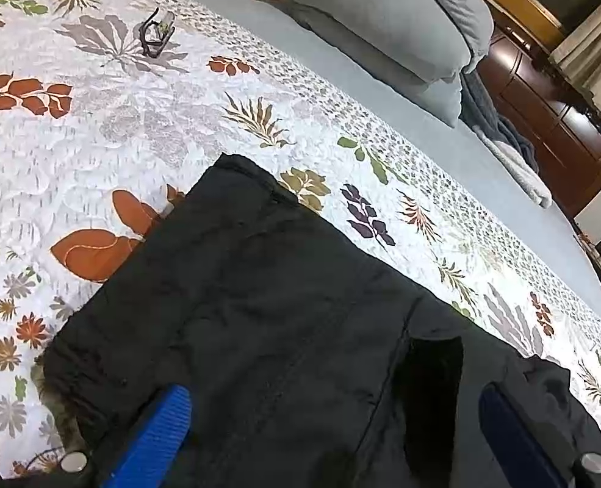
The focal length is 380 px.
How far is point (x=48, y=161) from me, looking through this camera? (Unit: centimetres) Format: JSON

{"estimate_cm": 17.5}

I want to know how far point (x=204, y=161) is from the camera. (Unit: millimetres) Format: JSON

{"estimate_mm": 264}

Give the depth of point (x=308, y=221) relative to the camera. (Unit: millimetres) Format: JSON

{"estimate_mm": 195}

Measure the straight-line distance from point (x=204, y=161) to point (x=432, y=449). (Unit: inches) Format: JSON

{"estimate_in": 9.2}

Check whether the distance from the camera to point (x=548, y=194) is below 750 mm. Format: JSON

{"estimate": false}

